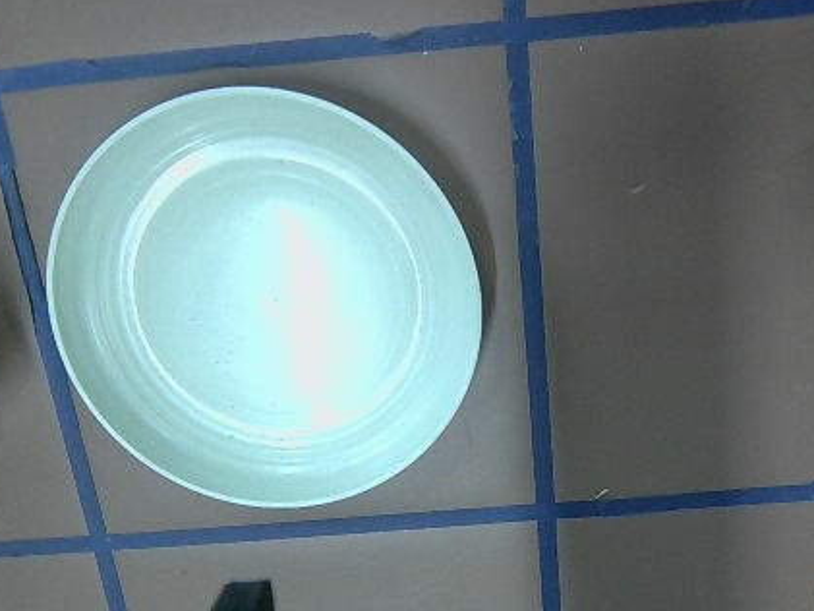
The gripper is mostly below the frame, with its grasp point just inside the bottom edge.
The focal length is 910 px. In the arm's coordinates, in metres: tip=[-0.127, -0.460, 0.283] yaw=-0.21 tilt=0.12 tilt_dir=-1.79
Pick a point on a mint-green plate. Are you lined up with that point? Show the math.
Mint-green plate: pixel (265, 312)
Going straight down, the gripper lands at: (518, 264)
Offset right in the image ≈ -0.121 m
Offset up in the image ≈ -0.020 m
Image right, in the arm's axes = (cos(yaw), sin(yaw)) = (cos(-0.21), sin(-0.21)) = (0.978, -0.208)
Image up, in the arm's axes = (-sin(yaw), cos(yaw)) = (0.208, 0.978)
Move = offset right × image right + offset up × image up = -0.121 × (0.978, -0.208) + (-0.020) × (0.208, 0.978) = (-0.122, 0.006) m
Goal = tip + move = (-0.127, -0.460) + (-0.122, 0.006) = (-0.249, -0.454) m
Distance to move = √((-0.122)² + 0.006²) = 0.122 m
Lined up (within 0.02 m)? 0.122 ≥ 0.02, so no
